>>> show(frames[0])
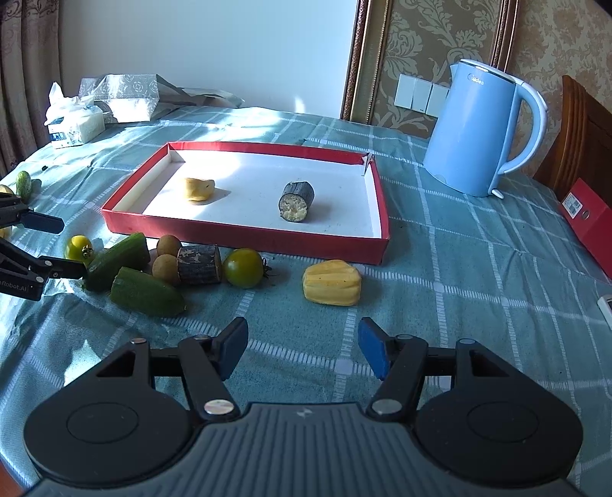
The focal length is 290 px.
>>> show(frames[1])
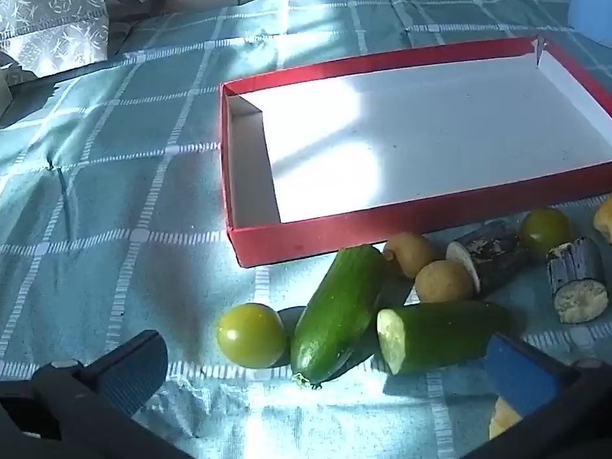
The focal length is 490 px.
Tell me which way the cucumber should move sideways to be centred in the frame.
Left.
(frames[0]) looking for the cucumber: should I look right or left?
Left.
